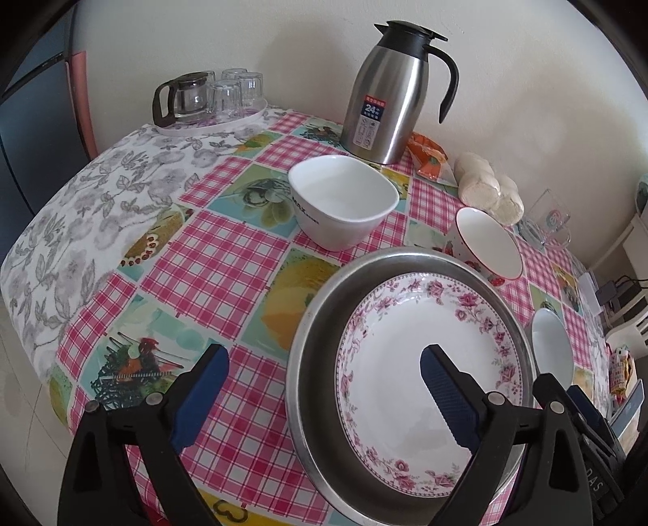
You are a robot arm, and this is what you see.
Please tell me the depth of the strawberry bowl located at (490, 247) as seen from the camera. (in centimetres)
Roughly 28.8 centimetres
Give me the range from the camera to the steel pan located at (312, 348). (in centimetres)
Roughly 14.9 centimetres
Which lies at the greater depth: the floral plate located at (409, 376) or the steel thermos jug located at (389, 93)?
The steel thermos jug
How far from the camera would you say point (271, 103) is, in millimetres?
Roughly 517 millimetres
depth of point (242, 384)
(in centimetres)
Roughly 18.1 centimetres
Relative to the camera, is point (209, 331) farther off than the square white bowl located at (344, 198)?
No
